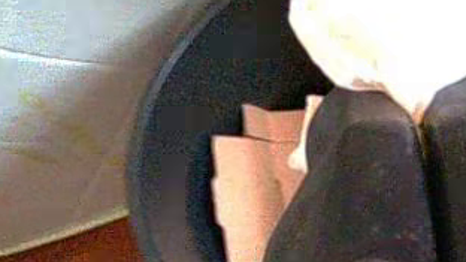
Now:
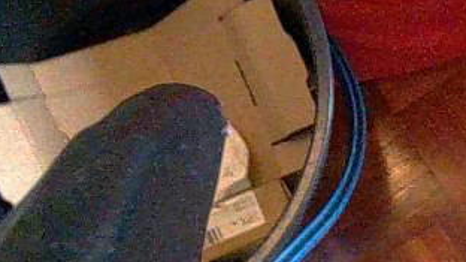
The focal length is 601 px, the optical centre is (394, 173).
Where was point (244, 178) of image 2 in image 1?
hidden
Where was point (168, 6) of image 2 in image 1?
hidden
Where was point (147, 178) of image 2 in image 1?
on the gripper
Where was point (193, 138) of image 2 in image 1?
on the gripper
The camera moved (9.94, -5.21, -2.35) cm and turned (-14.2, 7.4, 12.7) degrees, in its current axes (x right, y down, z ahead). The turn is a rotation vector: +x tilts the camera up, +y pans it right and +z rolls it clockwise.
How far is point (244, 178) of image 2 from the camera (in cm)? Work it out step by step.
Same point in image 1: hidden, so can't triangulate
Estimated depth ~ 46.8 cm
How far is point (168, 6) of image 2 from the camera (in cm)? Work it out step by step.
Same point in image 1: hidden, so can't triangulate
Estimated depth ~ 45.5 cm
